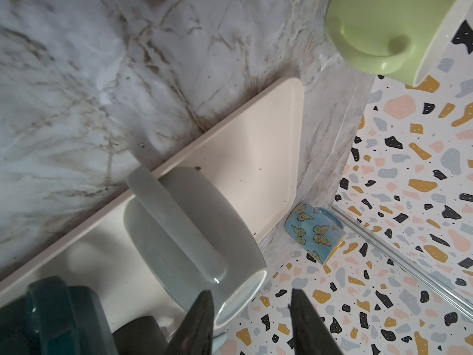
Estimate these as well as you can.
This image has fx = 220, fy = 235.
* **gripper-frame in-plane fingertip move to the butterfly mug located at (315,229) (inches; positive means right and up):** (+5, -8)
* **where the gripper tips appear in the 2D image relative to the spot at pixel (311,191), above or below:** below
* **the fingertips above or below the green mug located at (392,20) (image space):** below
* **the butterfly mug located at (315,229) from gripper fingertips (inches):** 15
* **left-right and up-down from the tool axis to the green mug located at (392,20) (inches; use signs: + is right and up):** (+4, +5)
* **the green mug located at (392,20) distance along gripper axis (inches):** 6
